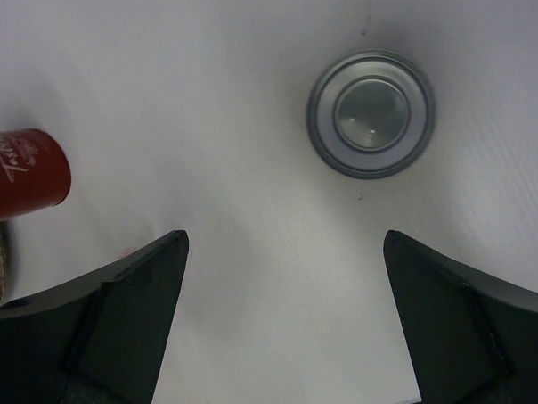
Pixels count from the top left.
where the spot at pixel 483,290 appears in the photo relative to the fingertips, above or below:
below
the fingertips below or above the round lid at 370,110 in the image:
below
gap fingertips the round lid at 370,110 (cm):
15
